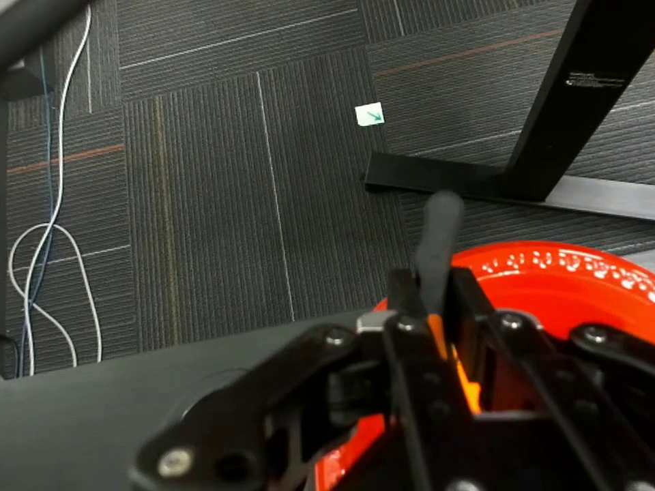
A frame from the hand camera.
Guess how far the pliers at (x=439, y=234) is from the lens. Roughly 16.8 cm
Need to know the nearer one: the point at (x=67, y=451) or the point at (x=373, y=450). The point at (x=373, y=450)
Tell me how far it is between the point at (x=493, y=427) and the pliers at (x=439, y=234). Roughly 8.5 cm
